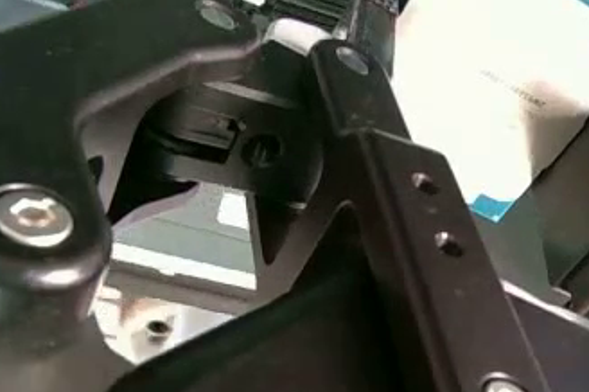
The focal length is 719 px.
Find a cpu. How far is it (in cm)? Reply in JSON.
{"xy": [521, 56], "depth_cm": 12.9}
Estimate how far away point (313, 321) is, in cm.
6.7
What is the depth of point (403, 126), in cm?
9.4
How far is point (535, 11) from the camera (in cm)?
12.5
